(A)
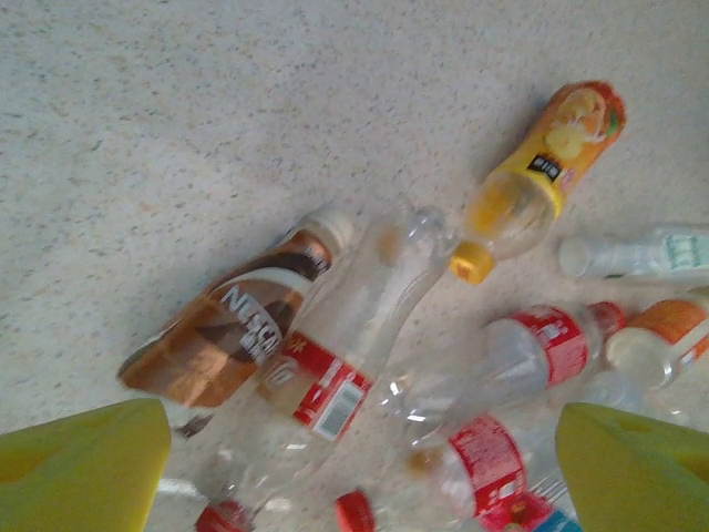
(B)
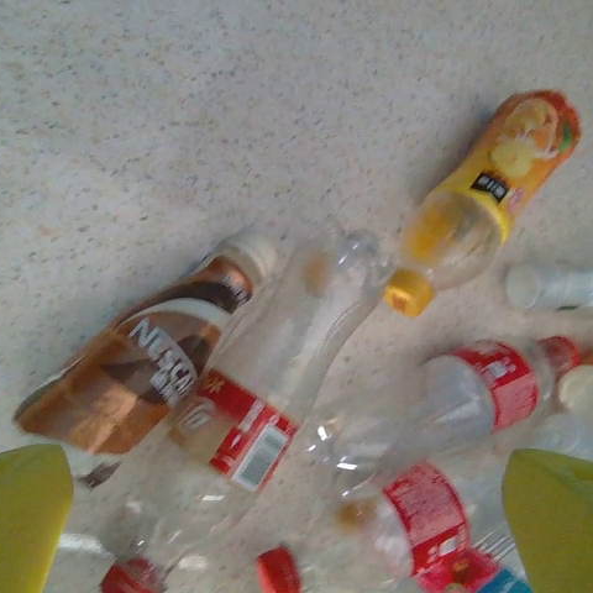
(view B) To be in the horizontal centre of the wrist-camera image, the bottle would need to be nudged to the left.
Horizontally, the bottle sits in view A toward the right.
